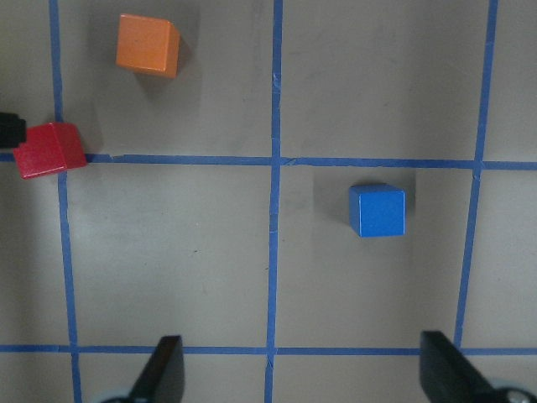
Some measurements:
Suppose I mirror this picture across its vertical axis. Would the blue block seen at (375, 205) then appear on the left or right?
left
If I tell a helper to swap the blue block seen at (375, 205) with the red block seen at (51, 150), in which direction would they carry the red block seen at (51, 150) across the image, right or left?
right
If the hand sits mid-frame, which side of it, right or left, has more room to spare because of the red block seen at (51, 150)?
right
